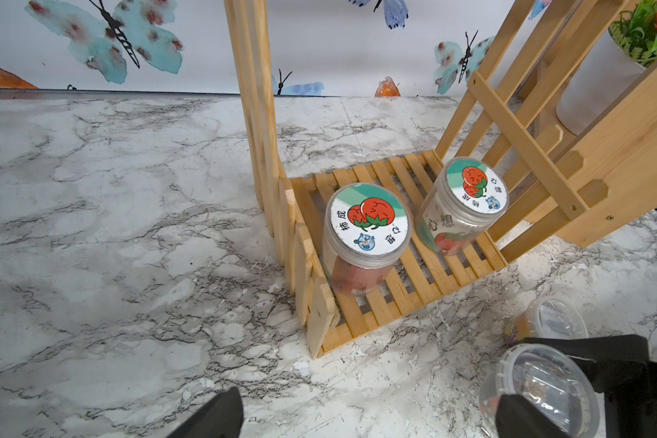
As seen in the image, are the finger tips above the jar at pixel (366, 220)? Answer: No.
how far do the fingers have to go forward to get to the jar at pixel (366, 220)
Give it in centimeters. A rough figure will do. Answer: 18 centimeters.
